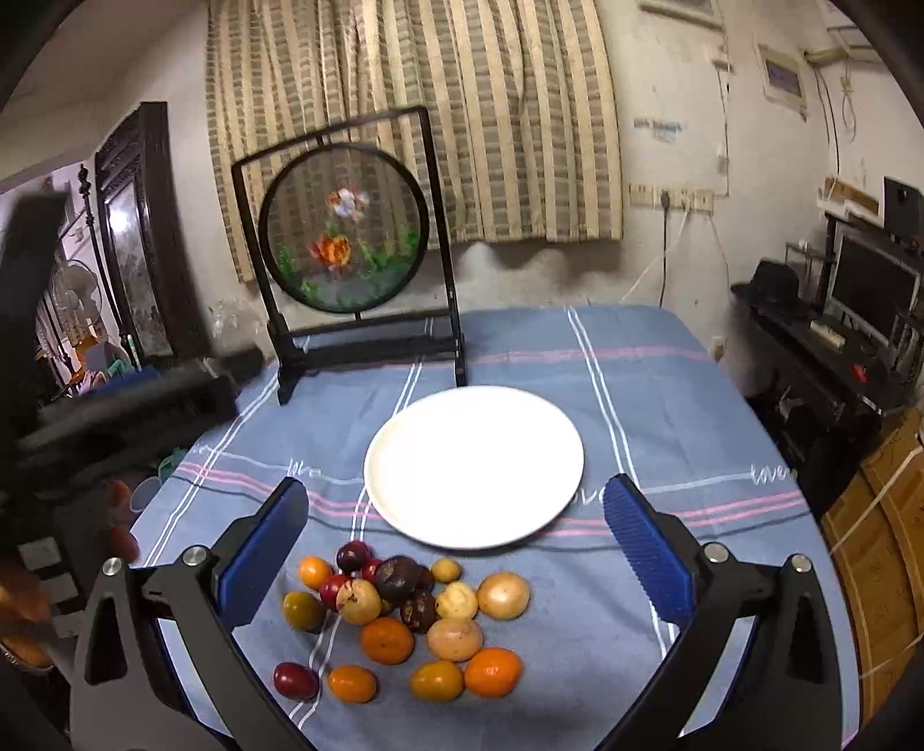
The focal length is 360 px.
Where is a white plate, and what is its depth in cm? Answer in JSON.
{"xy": [473, 468], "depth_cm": 41.9}
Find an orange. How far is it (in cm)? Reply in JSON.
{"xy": [386, 640], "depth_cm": 22.7}
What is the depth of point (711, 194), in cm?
89.1
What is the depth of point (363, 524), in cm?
36.7
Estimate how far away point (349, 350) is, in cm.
64.4
